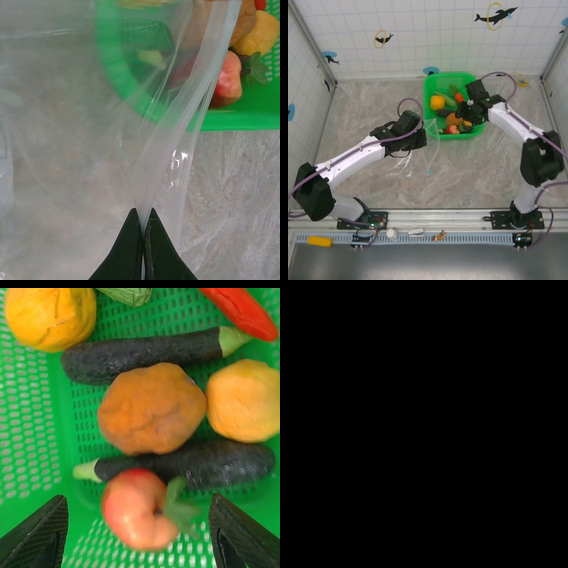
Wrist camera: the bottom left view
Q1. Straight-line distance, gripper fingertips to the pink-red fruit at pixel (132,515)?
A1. Roughly 66 mm.

